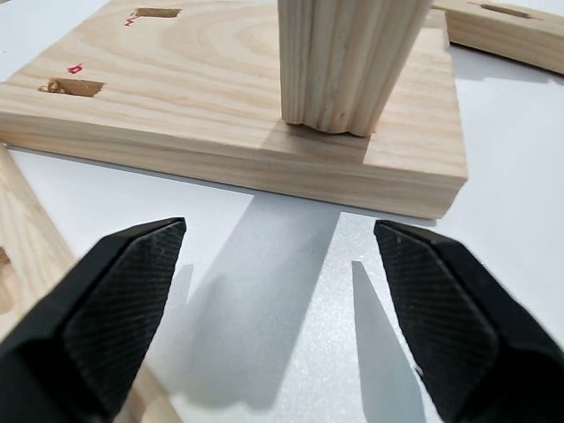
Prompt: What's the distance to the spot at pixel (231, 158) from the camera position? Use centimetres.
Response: 12.2 cm.

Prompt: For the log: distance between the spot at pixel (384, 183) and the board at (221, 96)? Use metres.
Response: 0.087 m.

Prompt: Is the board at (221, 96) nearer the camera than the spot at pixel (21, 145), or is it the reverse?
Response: The board at (221, 96).

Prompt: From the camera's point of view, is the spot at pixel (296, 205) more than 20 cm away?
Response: No.

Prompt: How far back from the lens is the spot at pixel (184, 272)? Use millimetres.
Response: 112 mm.

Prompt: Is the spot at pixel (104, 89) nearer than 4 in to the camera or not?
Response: No.

